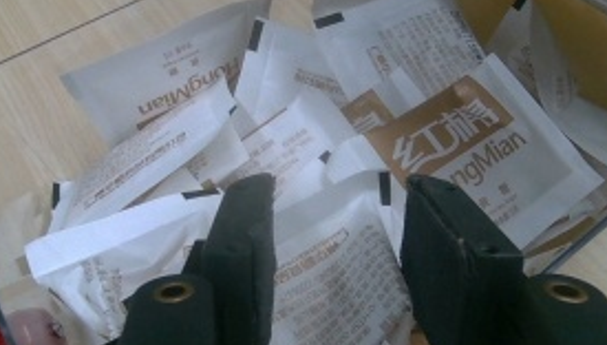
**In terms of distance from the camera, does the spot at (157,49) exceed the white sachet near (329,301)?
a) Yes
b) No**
a

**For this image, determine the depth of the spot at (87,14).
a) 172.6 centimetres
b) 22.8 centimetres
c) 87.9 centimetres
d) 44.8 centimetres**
b

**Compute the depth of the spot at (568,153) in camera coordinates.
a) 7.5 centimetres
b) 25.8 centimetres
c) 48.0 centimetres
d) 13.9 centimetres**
d

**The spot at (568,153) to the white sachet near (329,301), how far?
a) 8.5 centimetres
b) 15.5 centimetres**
a

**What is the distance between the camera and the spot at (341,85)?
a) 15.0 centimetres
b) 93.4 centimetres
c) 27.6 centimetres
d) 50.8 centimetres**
a

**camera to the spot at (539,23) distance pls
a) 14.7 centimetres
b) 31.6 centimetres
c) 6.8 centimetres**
a

